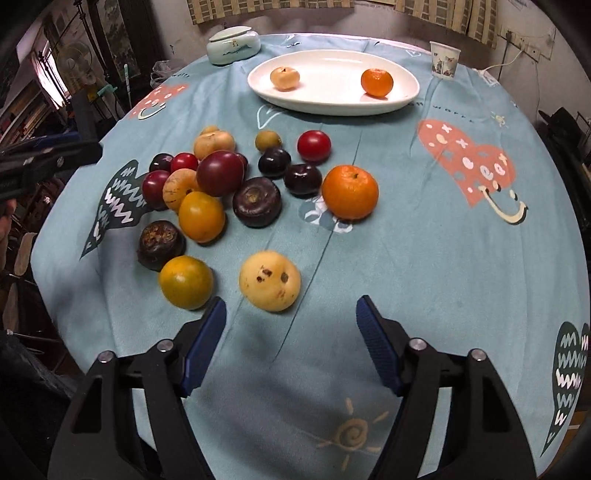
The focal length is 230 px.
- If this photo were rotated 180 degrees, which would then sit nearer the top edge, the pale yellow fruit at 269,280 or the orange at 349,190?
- The pale yellow fruit
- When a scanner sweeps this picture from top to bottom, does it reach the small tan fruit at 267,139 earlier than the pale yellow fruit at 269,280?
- Yes
